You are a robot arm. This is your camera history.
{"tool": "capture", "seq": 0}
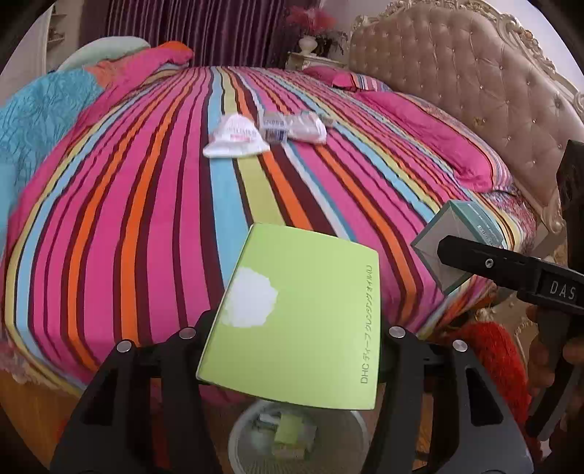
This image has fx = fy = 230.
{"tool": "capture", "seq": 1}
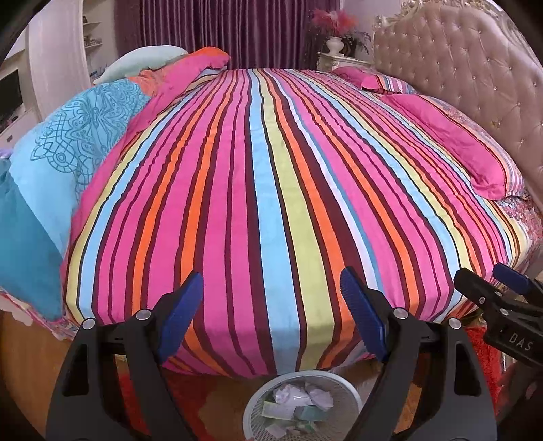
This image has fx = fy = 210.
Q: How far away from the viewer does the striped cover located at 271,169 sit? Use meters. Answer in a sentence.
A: The striped cover located at 271,169 appears at a camera distance of 0.343 m.
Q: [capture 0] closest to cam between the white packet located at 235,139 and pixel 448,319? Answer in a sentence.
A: Of the white packet located at 235,139 and pixel 448,319, nearest the camera position is the white packet located at 235,139.
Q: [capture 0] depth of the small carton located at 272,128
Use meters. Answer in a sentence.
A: Judging by eye, the small carton located at 272,128 is 0.323 m from the camera.
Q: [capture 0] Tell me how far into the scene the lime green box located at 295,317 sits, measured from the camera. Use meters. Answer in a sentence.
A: The range from the camera to the lime green box located at 295,317 is 0.075 m.
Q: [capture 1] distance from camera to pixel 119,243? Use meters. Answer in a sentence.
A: The distance between the lens and pixel 119,243 is 0.238 m.
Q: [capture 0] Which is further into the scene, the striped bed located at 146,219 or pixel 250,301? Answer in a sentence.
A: Of the striped bed located at 146,219 and pixel 250,301, the more distant from the viewpoint is the striped bed located at 146,219.
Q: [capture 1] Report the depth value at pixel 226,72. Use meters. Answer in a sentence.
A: The range from the camera to pixel 226,72 is 1.149 m.
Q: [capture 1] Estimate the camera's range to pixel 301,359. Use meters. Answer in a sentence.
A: The depth of pixel 301,359 is 0.240 m.
